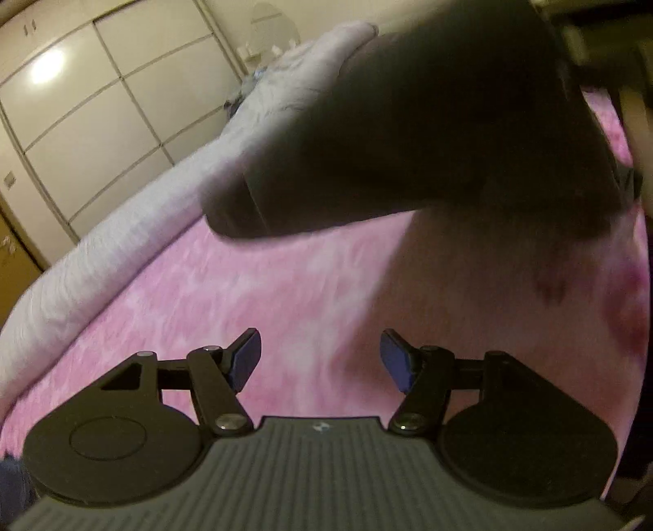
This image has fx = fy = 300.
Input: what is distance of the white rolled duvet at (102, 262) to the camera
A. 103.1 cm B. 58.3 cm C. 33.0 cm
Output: B.
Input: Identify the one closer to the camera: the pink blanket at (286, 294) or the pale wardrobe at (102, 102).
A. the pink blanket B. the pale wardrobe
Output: A.
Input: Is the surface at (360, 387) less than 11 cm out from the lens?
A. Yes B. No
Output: B.
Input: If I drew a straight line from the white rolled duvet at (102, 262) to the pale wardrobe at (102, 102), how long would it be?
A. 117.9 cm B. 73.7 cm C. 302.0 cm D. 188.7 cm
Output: D.
